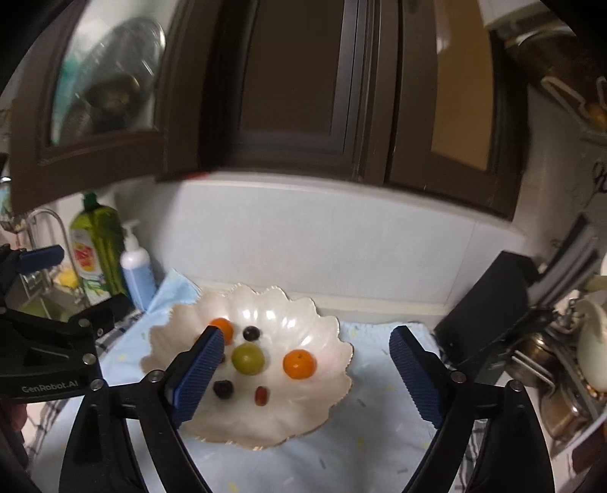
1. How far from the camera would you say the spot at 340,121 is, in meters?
0.420m or so.
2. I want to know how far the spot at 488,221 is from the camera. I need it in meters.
About 0.365m from the camera.
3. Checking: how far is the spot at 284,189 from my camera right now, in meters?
0.345m, roughly.
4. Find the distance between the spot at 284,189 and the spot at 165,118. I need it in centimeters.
About 22.7cm, straight-line.
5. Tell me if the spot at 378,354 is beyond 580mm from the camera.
No
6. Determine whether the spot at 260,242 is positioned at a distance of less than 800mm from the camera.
Yes
